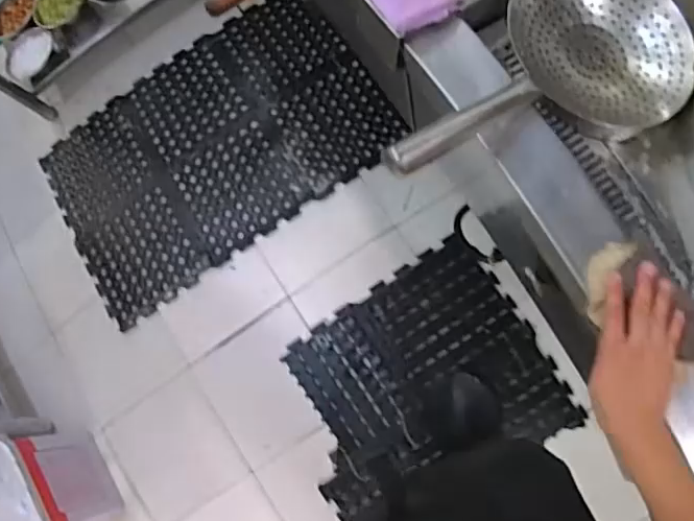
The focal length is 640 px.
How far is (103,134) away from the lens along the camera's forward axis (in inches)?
62.48

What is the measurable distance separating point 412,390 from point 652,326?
0.814 metres

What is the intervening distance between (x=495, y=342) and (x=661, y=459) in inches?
32.63

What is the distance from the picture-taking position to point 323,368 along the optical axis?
1.405m

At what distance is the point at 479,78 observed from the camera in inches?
27.47

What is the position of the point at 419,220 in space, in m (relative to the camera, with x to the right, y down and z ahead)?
(0.161, -0.092, 1.442)

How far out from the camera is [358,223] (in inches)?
57.30

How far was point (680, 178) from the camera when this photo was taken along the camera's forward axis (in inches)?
27.88

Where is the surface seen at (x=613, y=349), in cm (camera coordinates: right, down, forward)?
(27.6, 8.5, 61.9)

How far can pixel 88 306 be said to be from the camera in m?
1.516

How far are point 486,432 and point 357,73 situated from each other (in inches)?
34.59

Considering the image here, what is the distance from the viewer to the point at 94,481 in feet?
4.656

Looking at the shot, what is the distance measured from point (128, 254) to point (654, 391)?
1.267m

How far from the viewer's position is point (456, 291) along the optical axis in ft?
4.592

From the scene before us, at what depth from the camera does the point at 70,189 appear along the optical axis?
158.5 centimetres

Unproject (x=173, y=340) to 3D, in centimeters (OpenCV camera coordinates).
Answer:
(-40.9, 17.9, 146.2)
